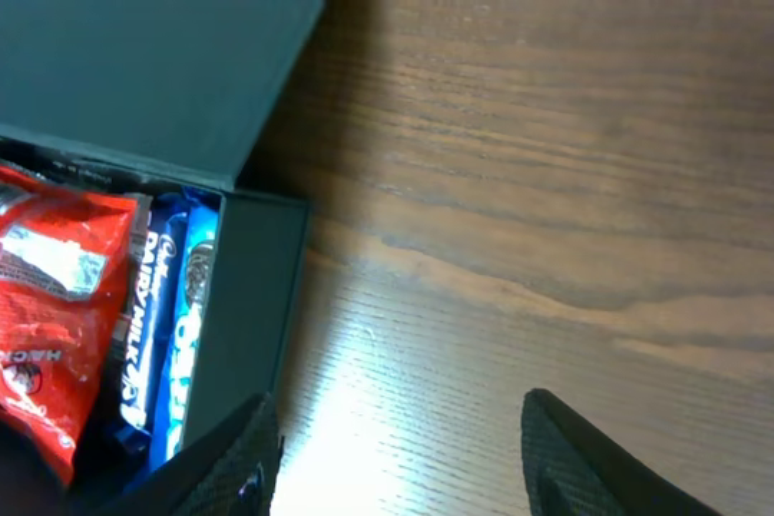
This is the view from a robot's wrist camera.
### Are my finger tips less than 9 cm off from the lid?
No.

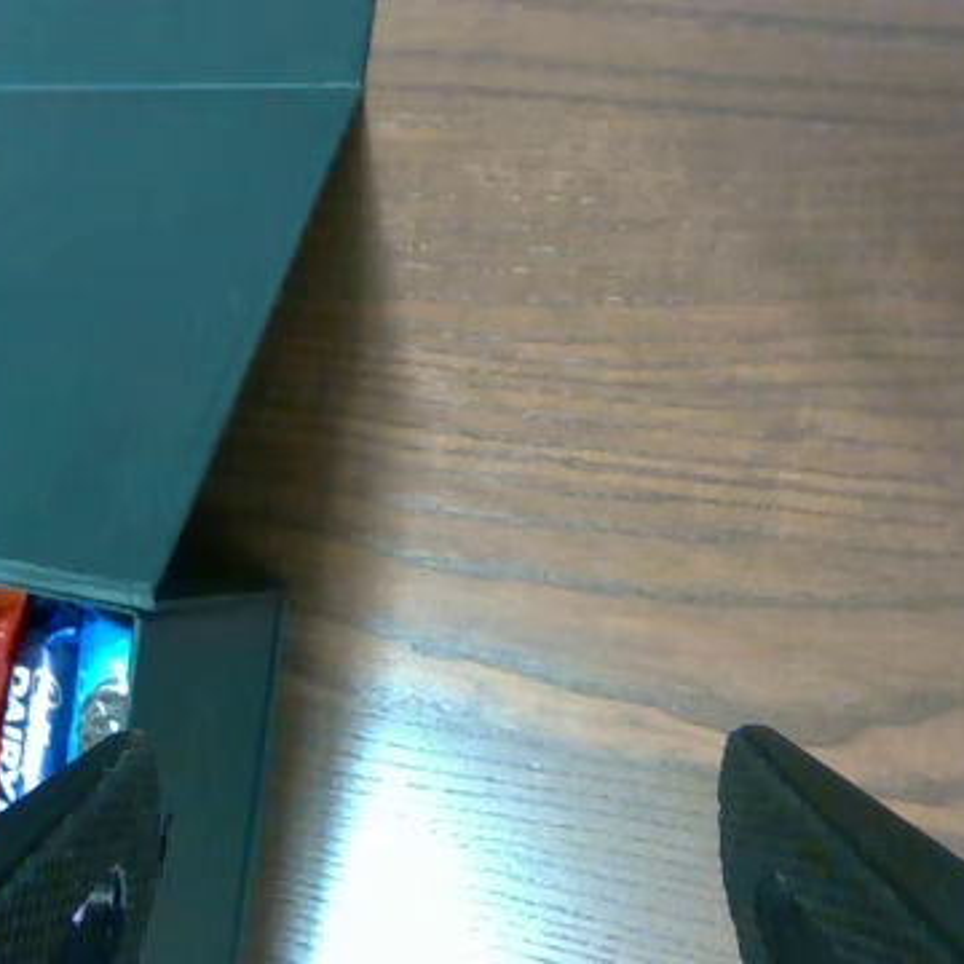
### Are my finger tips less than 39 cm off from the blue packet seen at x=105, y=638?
Yes.

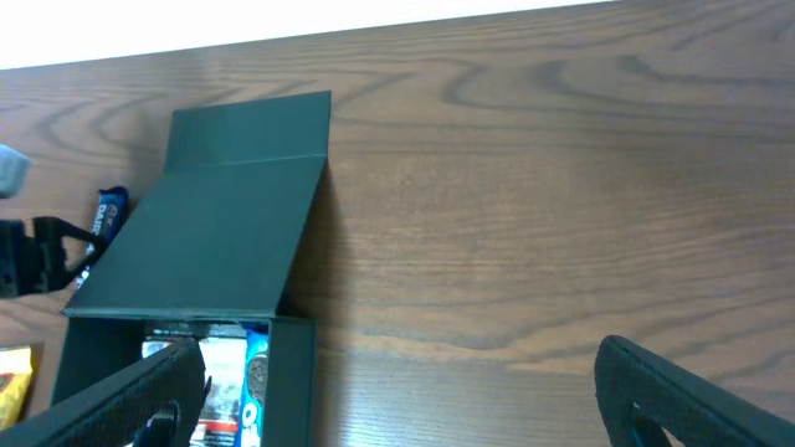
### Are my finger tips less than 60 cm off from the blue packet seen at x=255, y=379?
Yes.

